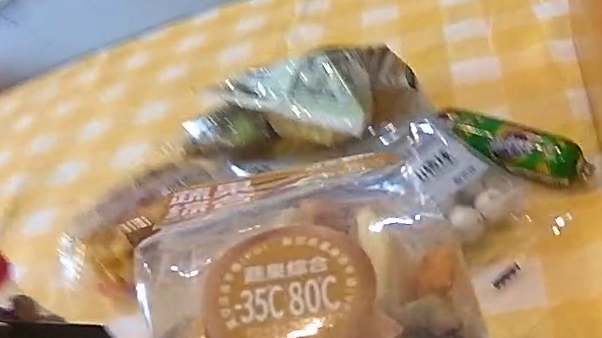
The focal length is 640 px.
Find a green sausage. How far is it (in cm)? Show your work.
Pixel: (518, 150)
Edge pixels: (453, 131), (593, 171)
Apparent size = √((593 − 453)² + (171 − 131)²) = 146 px
True size ≈ 7.2 cm
Depth = focal length × true size ÷ apparent size = 640 × 7.2 ÷ 146 = 31.6 cm
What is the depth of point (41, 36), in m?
2.100
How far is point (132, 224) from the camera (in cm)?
33.4
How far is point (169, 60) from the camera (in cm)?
58.1
